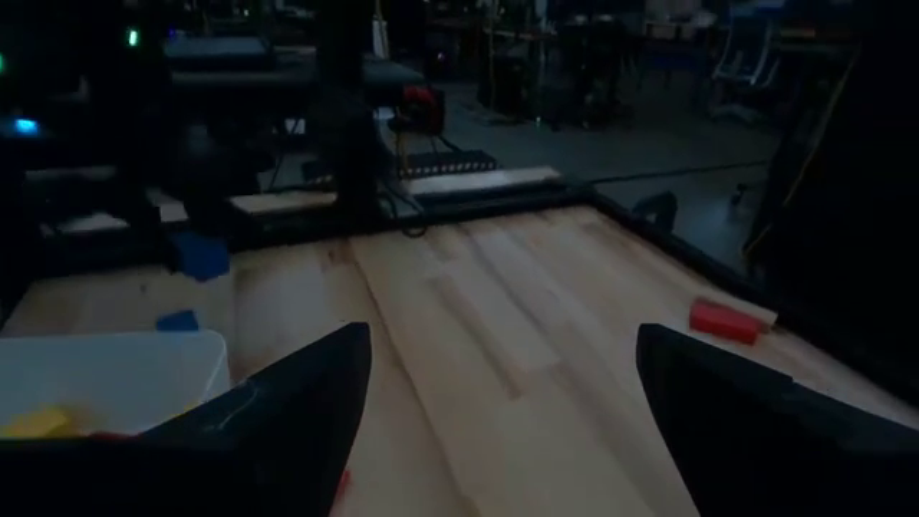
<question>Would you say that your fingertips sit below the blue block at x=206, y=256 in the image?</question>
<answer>yes</answer>
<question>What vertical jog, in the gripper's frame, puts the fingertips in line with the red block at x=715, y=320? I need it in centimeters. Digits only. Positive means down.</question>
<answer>16.6</answer>
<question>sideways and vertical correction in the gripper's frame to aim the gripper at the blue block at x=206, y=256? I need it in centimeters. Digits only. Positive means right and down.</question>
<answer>(-25.1, 9.3)</answer>
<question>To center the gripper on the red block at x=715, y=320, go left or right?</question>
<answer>right</answer>
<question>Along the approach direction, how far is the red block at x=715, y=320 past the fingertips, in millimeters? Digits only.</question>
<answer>322</answer>
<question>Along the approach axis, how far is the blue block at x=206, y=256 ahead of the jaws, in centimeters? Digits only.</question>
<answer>31.1</answer>
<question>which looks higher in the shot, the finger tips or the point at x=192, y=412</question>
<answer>the finger tips</answer>
